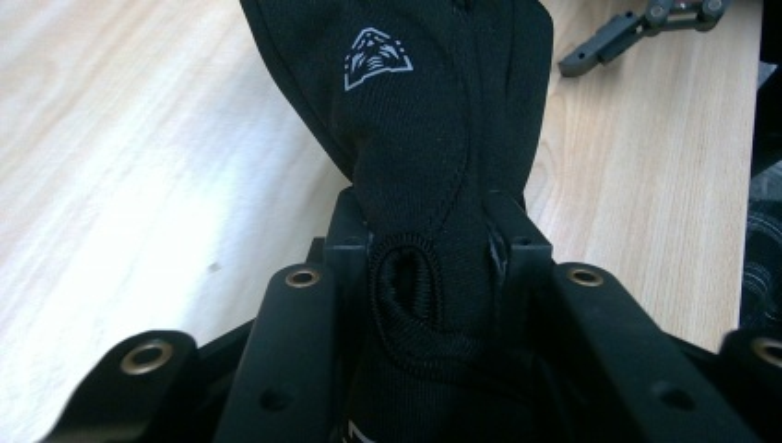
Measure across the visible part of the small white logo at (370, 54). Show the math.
True span ≈ 1.5 cm
Endpoints: (345, 62), (401, 45)
Span in the image = √((401 − 345)² + (62 − 45)²) = 59 px
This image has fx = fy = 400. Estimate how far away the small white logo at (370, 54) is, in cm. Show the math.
Distance = focal length × true span / span in the image = 400 × 1.5 / 59 = 10.2 cm
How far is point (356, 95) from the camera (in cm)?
9.8
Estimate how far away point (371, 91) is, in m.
0.097
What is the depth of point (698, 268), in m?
0.202
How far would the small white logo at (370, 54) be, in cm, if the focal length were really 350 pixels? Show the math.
Distance = focal length × true span / span in the image = 350 × 1.5 / 59 = 8.9 cm
